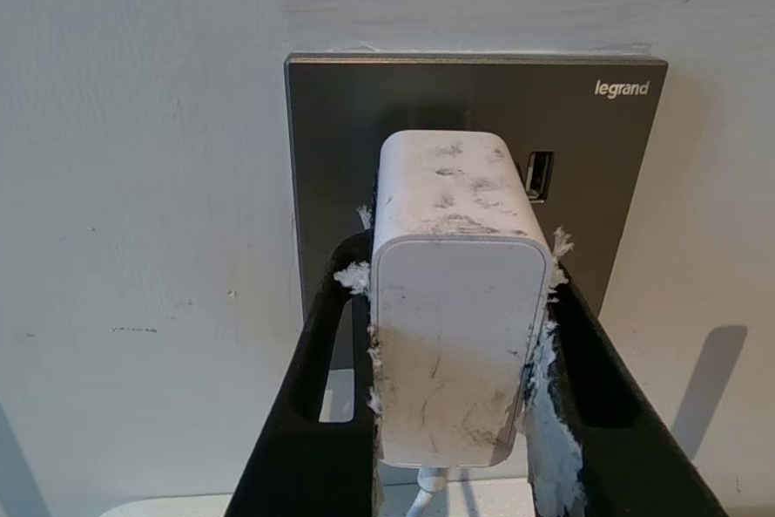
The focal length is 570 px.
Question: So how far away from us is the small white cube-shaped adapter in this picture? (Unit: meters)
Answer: 0.09

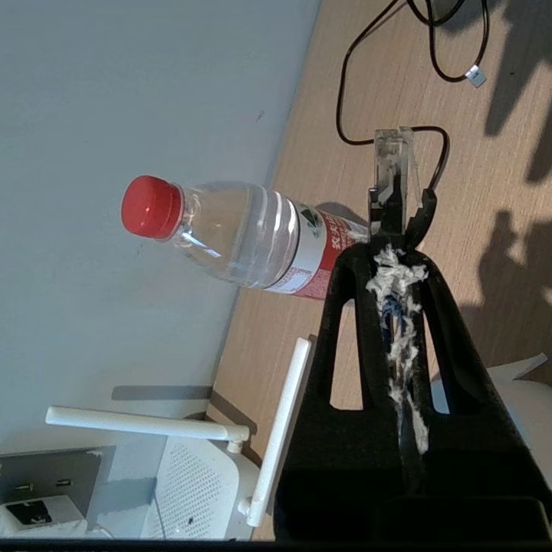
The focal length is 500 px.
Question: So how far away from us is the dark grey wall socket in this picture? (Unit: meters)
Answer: 0.42

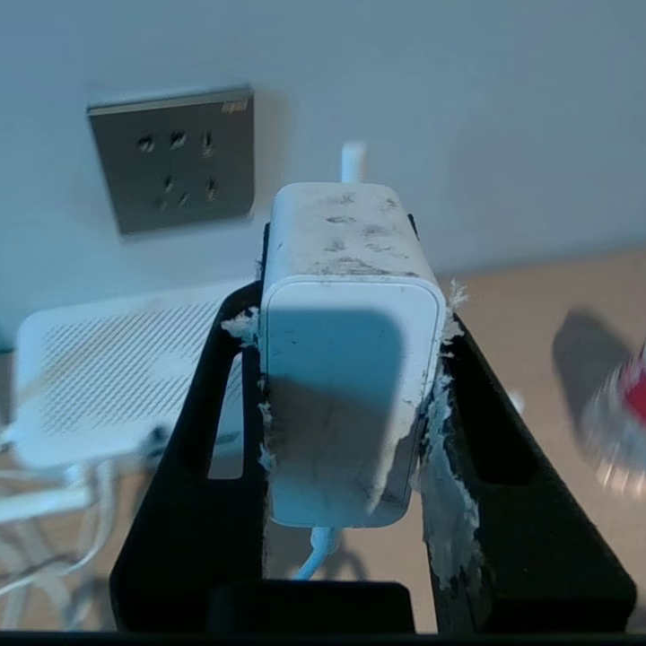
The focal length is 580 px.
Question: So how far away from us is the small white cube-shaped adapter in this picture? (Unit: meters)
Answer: 0.09

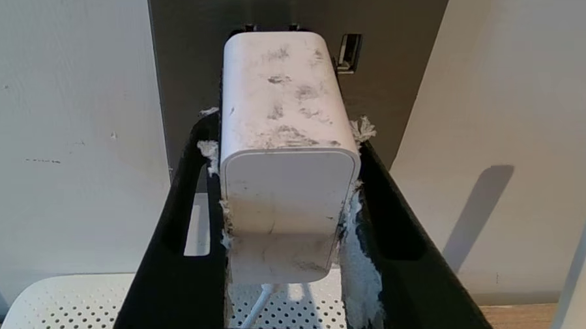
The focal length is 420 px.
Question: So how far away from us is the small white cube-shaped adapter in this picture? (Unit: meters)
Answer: 0.09

